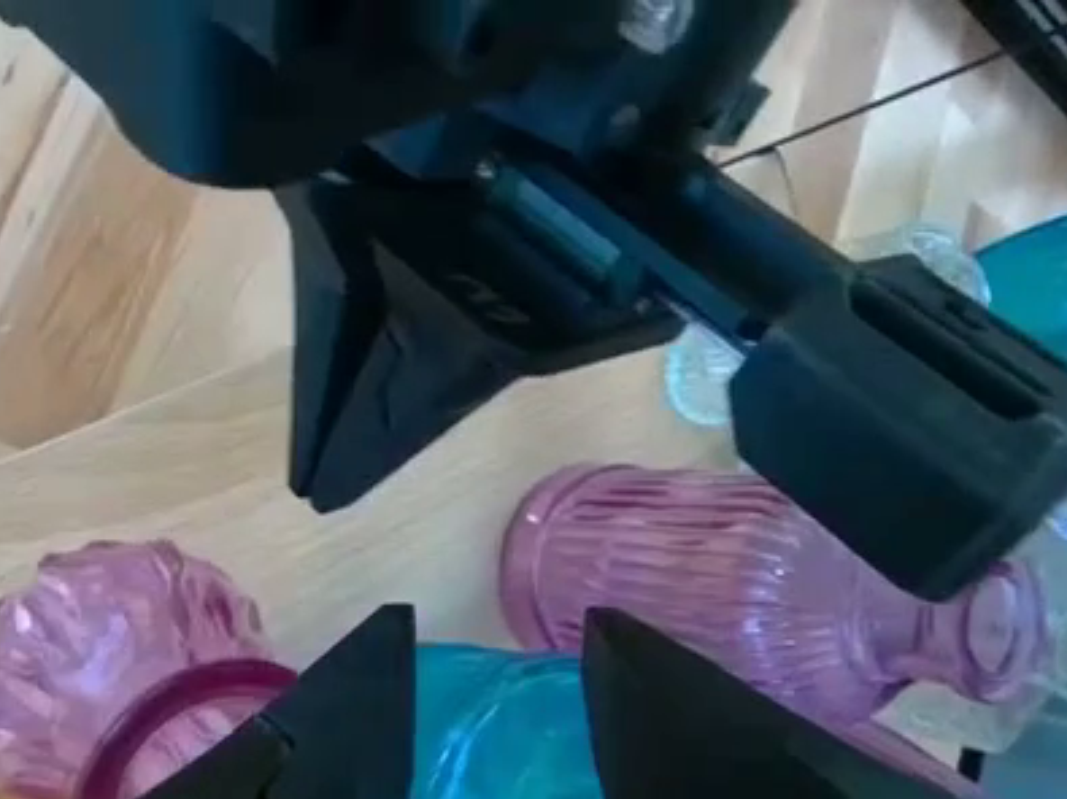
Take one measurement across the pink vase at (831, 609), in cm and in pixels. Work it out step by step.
Actual span ≈ 13.3 cm
Endpoints: (510, 529), (1042, 663)
Span in pixels = √((1042 - 510)² + (663 - 529)²) = 549 px
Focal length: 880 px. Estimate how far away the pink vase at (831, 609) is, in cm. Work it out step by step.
Distance = focal length × actual span / span in pixels = 880 × 13.3 / 549 = 21.3 cm
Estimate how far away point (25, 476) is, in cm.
20.1
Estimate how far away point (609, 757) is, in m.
0.09
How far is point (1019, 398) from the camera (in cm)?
8.8
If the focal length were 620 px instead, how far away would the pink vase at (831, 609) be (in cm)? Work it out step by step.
Distance = focal length × actual span / span in pixels = 620 × 13.3 / 549 = 15.0 cm
